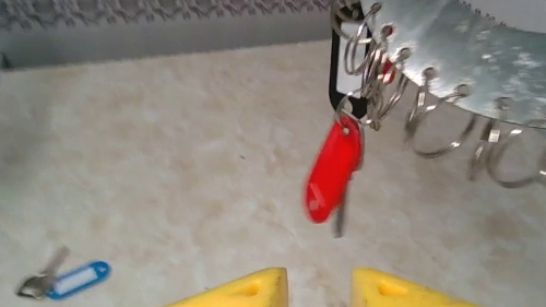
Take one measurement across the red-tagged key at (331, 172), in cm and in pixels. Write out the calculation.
True span ≈ 4.4 cm
Edge pixels: (310, 218), (356, 121)
Span in pixels = √((356 - 310)² + (218 - 121)²) = 107 px
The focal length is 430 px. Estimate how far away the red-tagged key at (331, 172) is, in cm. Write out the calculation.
Depth = focal length · true span / span in pixels = 430 · 4.4 / 107 = 17.7 cm
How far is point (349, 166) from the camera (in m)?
0.162
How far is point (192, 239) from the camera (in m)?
0.412
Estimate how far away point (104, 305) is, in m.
0.348
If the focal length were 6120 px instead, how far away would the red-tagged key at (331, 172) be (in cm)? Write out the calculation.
Depth = focal length · true span / span in pixels = 6120 · 4.4 / 107 = 251.7 cm
